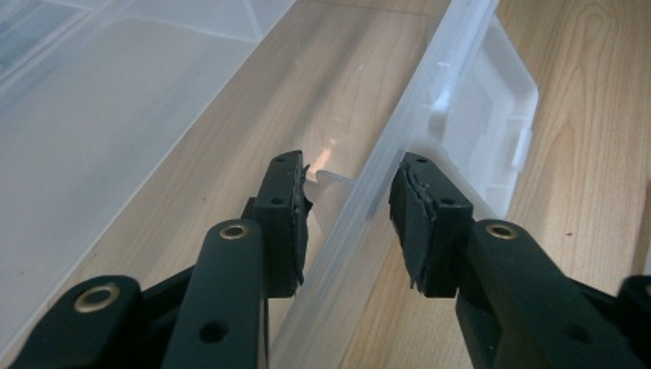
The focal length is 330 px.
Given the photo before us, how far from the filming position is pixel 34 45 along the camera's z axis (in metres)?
0.327

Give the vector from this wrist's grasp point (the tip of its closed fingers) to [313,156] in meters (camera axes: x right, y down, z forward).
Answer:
(-0.017, -0.020, 0.102)

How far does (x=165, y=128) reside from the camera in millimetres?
247

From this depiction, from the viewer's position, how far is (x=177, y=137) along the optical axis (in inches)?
9.46

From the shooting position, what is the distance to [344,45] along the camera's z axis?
0.265 metres

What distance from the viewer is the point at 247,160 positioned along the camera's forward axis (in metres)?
0.219

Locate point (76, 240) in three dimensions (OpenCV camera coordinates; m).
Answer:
(-0.158, 0.035, 0.209)

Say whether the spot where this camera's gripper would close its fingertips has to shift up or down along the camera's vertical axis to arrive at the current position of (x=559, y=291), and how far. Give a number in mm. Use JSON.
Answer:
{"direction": "down", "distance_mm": 16}

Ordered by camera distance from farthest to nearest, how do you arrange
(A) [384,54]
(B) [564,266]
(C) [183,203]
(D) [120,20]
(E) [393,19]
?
1. (D) [120,20]
2. (E) [393,19]
3. (A) [384,54]
4. (C) [183,203]
5. (B) [564,266]

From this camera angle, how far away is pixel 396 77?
23.8cm

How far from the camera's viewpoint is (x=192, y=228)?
0.200 m

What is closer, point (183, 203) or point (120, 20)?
point (183, 203)

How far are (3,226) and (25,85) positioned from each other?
14.9 centimetres

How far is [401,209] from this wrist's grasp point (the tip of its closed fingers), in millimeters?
21

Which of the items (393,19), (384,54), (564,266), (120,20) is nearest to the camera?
(564,266)

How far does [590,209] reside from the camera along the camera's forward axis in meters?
0.168

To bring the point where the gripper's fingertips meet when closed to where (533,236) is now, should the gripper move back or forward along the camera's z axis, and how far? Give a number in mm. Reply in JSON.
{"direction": "forward", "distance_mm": 55}

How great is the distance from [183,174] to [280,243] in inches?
6.48

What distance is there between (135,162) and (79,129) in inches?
2.79

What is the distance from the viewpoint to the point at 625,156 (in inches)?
7.07

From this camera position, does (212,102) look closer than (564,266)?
No

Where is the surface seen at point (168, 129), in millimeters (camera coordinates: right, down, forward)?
(-117, -41, 246)

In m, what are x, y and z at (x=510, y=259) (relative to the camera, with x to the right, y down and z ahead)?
(0.036, 0.015, 0.065)

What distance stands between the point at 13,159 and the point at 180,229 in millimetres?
167

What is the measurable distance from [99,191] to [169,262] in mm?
84

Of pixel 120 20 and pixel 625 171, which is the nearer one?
pixel 625 171
